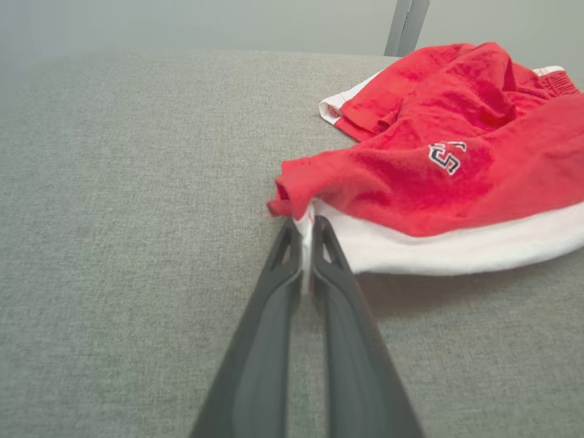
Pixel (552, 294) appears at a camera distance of 16.3 cm.
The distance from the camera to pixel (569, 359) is 14.6 cm.
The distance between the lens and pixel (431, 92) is 21.0 cm.
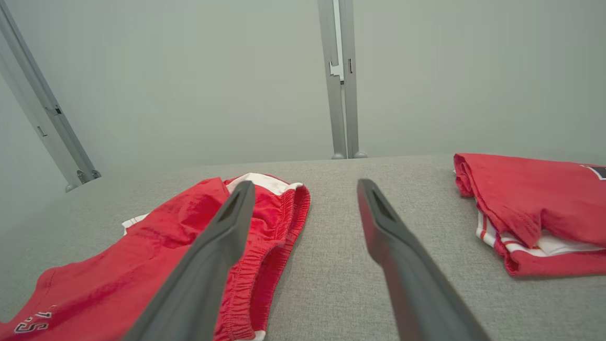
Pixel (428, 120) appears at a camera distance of 69.1 cm.
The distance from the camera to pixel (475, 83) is 62.8 cm.
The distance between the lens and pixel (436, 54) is 61.2 cm.
